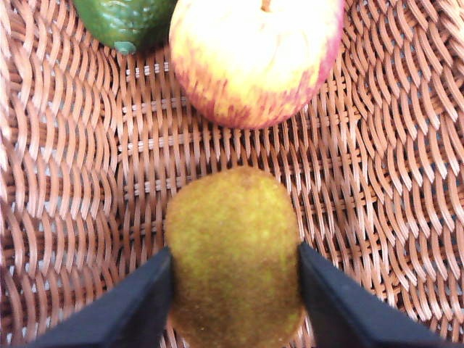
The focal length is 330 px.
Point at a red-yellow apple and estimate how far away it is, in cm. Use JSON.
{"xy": [254, 59], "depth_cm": 11.7}
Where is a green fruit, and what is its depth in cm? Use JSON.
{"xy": [124, 22], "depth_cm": 14.9}
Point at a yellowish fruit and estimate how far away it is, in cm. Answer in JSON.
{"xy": [233, 254], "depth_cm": 11.0}
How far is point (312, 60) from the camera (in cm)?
12.2
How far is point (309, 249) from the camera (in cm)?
11.5
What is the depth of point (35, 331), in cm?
11.5
